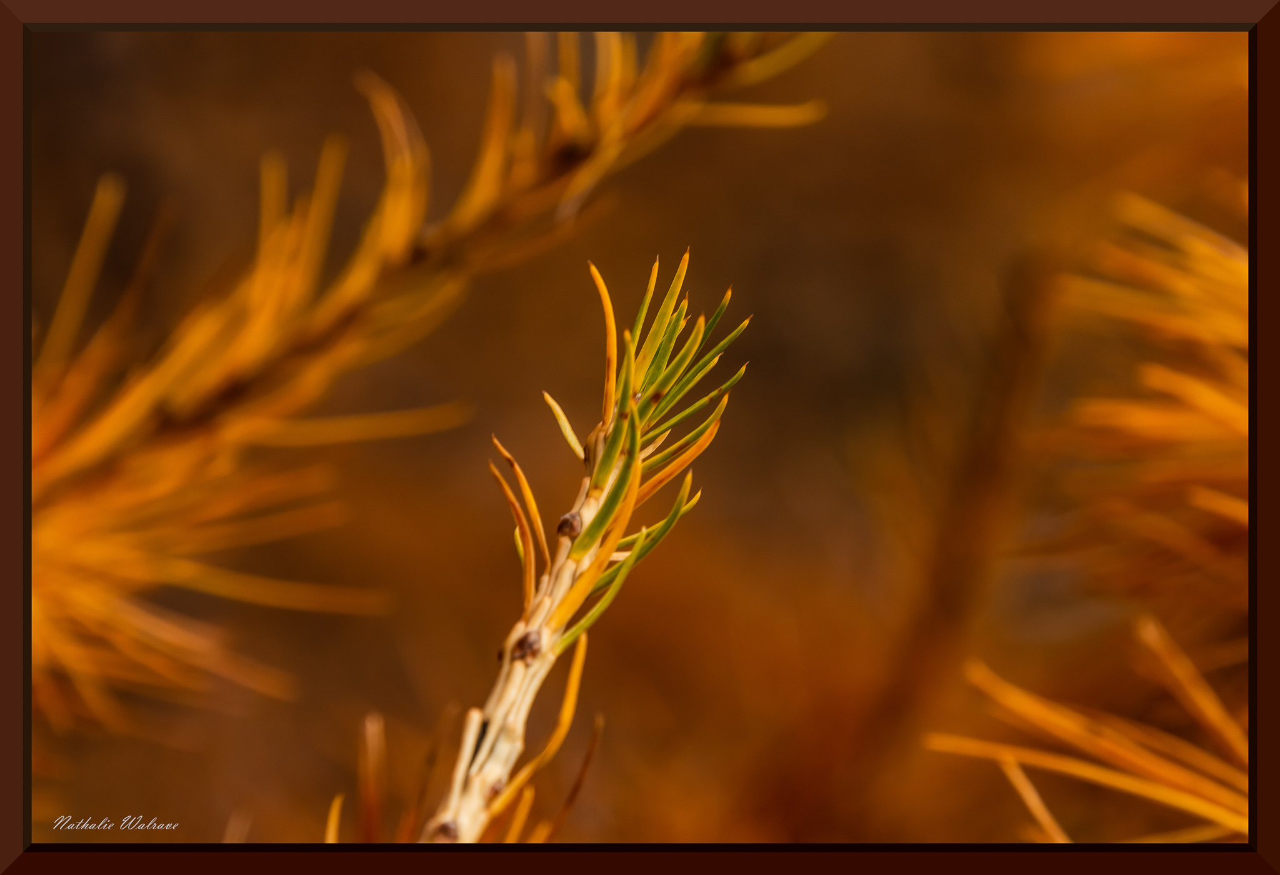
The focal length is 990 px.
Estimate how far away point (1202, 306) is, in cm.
8.8
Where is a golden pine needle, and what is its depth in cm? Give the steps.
Position in the image: (1090, 777)
Edge pixels: (927, 735), (1247, 817)
Apparent size = sqrt((1247 - 927)**2 + (817 - 735)**2) = 330 px
Physical size ~ 2.6 cm
Distance from the camera = focal length * physical size / apparent size = 990 * 2.6 / 330 = 7.8 cm
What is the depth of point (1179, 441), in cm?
9.2
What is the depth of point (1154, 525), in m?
0.09
